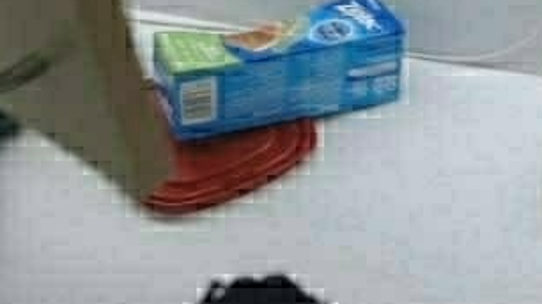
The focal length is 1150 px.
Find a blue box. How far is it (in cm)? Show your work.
Position in the image: (333, 60)
Opposite edges: (274, 23), (292, 119)
Apparent size = sqrt((292 - 274)^2 + (119 - 23)^2) = 98 px
Physical size ≈ 7.2 cm
Depth = focal length * physical size / apparent size = 1150 * 7.2 / 98 = 84.5 cm
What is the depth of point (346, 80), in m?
0.842
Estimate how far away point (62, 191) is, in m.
0.843
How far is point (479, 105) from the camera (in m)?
0.870
